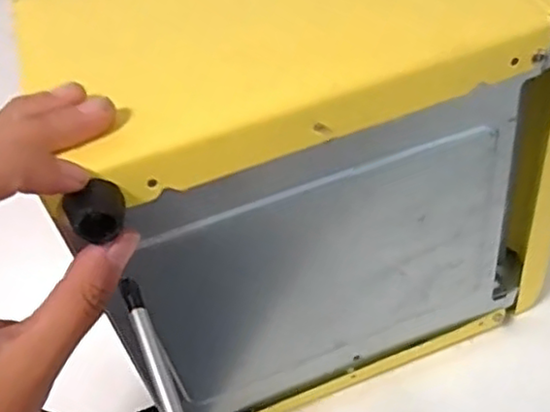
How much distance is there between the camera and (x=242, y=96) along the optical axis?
0.788 ft

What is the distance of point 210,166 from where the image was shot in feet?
0.77

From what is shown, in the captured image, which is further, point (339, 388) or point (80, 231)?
point (339, 388)

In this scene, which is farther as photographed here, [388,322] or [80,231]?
[388,322]

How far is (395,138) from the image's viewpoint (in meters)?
0.26

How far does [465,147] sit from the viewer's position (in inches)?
10.77

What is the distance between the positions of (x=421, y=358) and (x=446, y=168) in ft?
0.44

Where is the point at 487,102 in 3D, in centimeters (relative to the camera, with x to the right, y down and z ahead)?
(8.3, -4.0, 26.0)

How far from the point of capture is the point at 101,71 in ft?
0.93

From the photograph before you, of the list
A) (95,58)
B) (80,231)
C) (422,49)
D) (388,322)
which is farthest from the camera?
(388,322)

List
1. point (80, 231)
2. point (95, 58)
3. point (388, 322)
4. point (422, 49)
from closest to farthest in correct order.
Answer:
1. point (80, 231)
2. point (422, 49)
3. point (95, 58)
4. point (388, 322)

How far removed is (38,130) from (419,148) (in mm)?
139

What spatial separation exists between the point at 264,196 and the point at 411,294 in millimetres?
107

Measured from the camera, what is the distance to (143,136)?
233 millimetres

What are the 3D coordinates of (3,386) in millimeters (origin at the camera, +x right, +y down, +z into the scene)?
(-86, 57, 214)

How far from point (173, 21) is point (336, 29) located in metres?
0.07

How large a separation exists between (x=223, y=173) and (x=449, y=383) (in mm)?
204

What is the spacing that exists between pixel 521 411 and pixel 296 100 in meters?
0.23

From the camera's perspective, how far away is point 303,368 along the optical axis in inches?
13.14

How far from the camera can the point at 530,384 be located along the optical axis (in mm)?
357

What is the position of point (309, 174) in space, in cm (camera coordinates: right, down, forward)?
(1.4, -1.2, 26.0)

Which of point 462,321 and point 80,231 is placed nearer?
point 80,231

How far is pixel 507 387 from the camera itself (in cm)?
35.9
